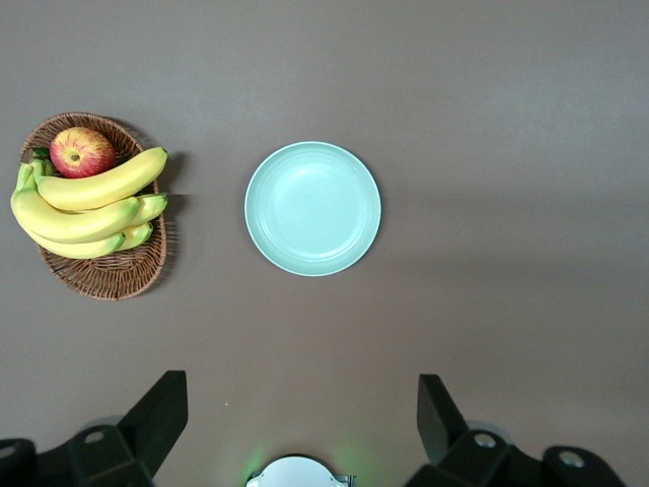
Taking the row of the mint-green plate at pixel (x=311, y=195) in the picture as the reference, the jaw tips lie below it.
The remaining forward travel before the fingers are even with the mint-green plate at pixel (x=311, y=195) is 43.7 centimeters.
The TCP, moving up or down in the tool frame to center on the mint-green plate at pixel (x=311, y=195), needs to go 10.3 centimeters up.
